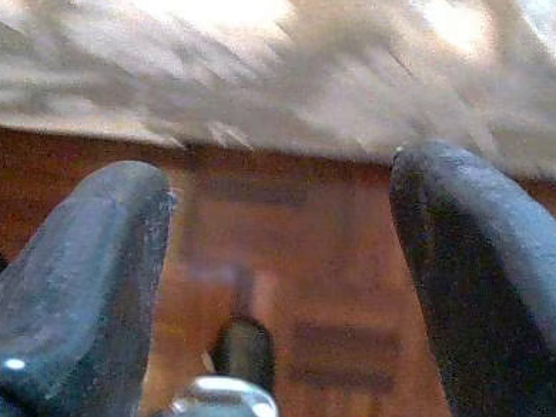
The camera is separated from the surface at <147, 266> by 3 inches.
The depth of the surface at <399, 400> is 27 inches.
The range offset of the surface at <394, 384> beyond the surface at <62, 46> is 14 inches.
